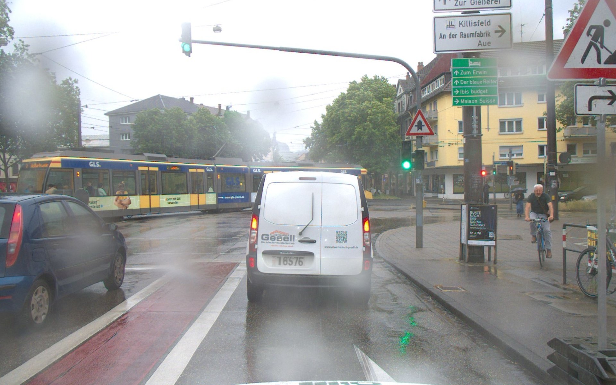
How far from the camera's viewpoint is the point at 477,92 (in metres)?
11.5

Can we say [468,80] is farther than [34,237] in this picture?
Yes

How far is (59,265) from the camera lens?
582 centimetres

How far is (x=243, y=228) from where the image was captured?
6842 millimetres

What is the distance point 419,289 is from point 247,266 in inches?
119

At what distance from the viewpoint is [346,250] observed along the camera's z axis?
6.82 meters

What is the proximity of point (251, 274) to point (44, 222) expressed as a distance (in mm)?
2545

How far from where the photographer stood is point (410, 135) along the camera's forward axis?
1480 cm

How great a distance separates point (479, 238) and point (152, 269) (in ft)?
23.2

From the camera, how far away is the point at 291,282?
6.75 m

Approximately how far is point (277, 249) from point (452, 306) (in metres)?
2.40

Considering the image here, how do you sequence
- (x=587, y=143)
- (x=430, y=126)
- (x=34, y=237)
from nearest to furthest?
(x=34, y=237) < (x=430, y=126) < (x=587, y=143)

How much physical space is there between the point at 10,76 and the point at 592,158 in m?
54.1

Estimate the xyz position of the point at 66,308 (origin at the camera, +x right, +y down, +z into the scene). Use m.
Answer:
(-2.71, 1.25, 5.69)

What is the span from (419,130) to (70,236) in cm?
1099

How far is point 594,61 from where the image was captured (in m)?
3.78

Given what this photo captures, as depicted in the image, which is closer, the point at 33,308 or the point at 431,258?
the point at 33,308

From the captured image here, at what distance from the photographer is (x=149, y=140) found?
254 ft

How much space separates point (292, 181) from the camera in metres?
6.91

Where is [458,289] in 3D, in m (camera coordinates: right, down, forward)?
(2.22, 1.45, 7.88)

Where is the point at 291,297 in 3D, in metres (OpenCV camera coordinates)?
(-0.28, 1.34, 6.76)

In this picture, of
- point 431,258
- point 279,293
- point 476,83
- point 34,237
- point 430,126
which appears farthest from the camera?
point 430,126

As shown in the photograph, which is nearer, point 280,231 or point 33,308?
point 33,308
